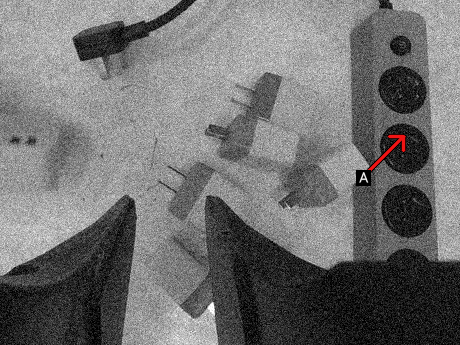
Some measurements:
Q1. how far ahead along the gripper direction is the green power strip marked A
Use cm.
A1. About 9.1cm.

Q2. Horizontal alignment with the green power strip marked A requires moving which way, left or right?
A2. Right.

